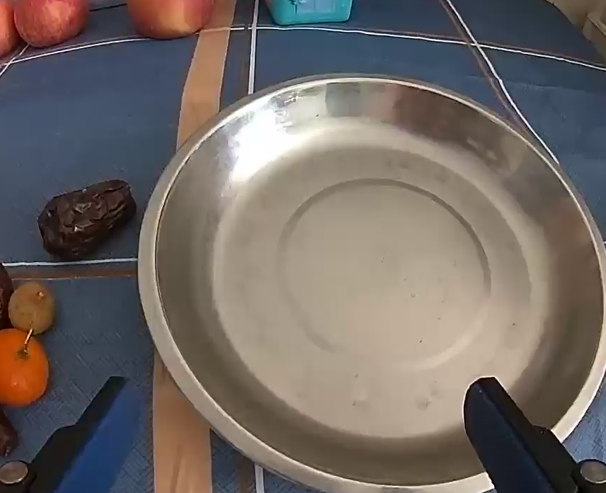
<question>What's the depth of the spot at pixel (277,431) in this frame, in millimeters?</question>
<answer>Roughly 157 mm from the viewpoint.</answer>
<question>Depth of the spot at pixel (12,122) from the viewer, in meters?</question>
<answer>Close to 0.268 m.</answer>
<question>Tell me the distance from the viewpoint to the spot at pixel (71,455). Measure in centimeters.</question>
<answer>About 6.9 cm from the camera.</answer>
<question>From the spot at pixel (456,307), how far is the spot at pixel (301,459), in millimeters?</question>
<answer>About 111 mm.</answer>
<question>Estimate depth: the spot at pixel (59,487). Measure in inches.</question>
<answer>2.4 in.</answer>
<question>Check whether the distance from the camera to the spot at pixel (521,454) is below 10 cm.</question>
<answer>yes</answer>
